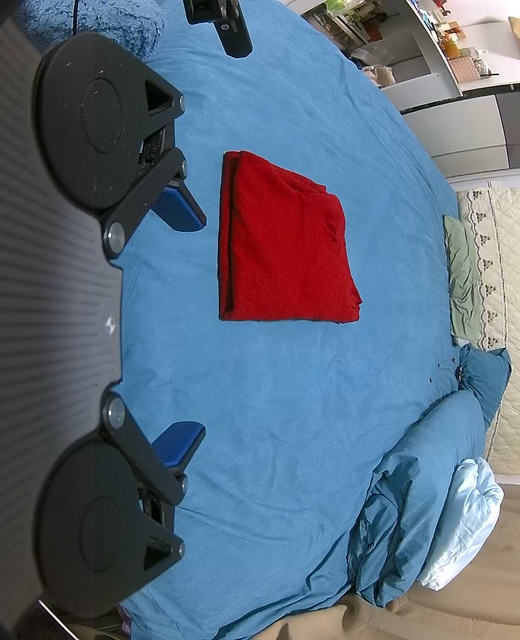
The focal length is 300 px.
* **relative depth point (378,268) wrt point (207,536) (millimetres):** 353
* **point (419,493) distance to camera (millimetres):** 575
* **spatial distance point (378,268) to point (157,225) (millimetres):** 548
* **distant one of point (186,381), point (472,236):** point (472,236)
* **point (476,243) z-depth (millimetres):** 1381
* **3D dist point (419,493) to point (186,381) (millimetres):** 631
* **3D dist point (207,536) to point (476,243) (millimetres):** 1841
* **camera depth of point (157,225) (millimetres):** 301
